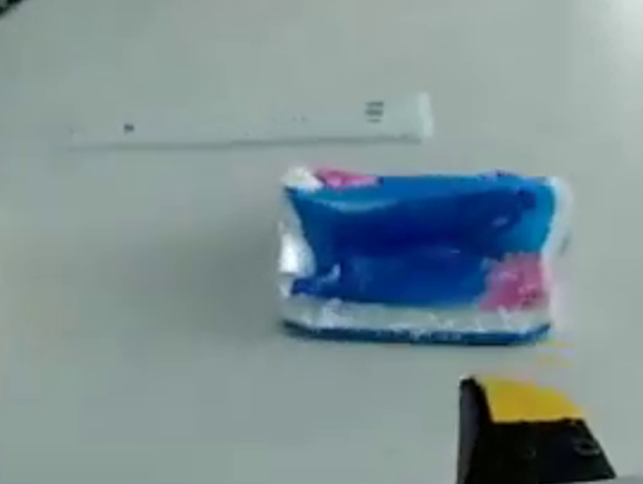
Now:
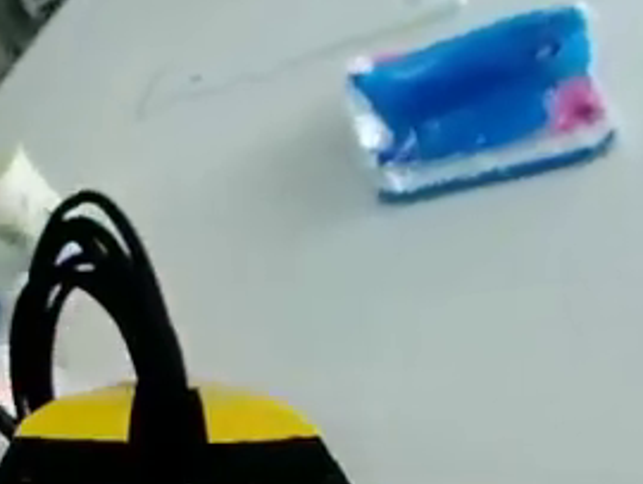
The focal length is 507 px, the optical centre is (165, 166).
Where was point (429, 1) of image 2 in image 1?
[392, 120]
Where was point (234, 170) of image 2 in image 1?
[138, 243]
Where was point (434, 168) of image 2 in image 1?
[350, 312]
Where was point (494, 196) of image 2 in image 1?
[403, 359]
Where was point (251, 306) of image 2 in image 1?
[117, 401]
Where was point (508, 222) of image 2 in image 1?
[411, 391]
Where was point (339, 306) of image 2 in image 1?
[209, 430]
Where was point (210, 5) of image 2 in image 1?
[166, 52]
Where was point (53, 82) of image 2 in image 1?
out of view
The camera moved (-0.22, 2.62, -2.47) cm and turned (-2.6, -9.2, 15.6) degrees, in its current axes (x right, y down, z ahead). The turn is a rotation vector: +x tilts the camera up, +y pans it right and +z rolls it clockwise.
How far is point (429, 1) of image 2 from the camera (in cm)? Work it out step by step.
Match in image 1: (392, 120)
Lens distortion: too large to triangulate
Estimated depth: about 31.6 cm
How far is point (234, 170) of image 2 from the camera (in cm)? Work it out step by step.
Match in image 1: (138, 243)
Lens distortion: small
Without the rotation = (138, 243) rotated by (2.6, 9.2, -15.6) degrees = (237, 214)
Parallax in y = 214 - 170 = 44 px
Pixels from centre = 214 - 166 = 48 px
Depth = (focal length * move down - pixels from centre * move ahead) / parallax = (507 * 2.62 - 48 * (-2.47)) / 44 = (1328.34 - (-118.56)) / 44 = 1446.9 / 44 = 32.9 cm
